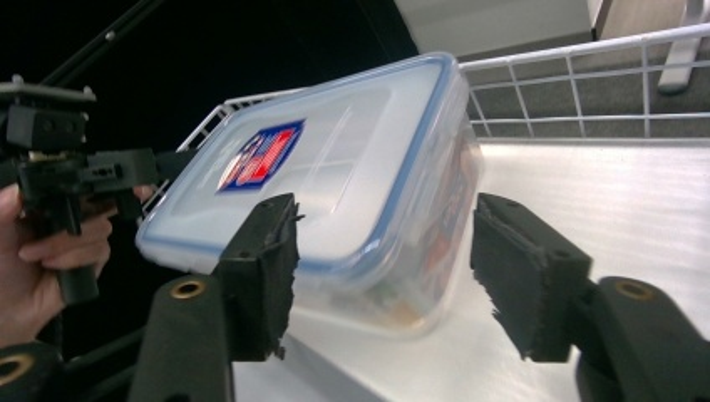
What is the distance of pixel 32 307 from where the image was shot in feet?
1.01

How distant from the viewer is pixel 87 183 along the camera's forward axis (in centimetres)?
23.7

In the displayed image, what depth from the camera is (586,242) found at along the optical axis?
1.145ft

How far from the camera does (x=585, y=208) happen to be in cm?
36.9

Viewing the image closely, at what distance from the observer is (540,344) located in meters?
0.08

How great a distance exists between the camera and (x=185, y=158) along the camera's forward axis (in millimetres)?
317

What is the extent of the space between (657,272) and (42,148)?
1.632 feet

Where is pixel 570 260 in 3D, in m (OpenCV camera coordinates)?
(0.042, 0.012, 0.070)

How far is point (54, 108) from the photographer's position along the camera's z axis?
0.920ft

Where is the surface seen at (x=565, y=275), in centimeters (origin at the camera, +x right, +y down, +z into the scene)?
(4.1, 1.5, 7.1)

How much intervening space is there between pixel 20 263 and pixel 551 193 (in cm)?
50.2

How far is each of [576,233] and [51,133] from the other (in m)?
0.46

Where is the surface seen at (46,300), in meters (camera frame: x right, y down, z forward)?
(-0.268, 0.087, 0.314)

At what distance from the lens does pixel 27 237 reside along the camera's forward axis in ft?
0.95

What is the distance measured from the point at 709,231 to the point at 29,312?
22.80 inches

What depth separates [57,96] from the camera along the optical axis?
27.8cm

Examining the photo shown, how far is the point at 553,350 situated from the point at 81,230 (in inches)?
12.59

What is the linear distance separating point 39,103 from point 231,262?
11.90 inches
